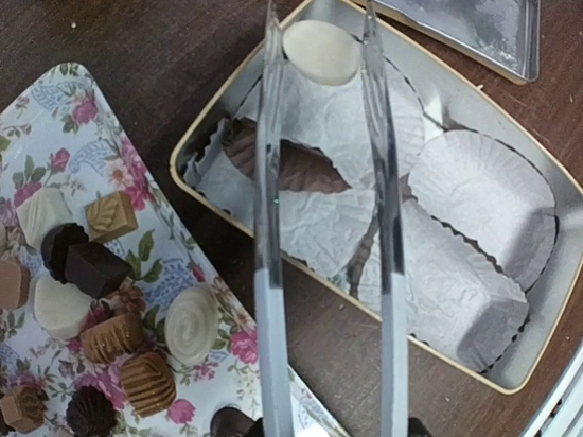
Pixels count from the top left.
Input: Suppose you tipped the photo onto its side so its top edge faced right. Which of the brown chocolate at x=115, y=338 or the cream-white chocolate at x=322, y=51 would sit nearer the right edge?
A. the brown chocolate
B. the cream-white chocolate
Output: B
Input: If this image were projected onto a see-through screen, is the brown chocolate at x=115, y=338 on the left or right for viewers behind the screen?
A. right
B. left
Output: A
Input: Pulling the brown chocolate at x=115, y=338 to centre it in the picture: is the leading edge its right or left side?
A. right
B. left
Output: A
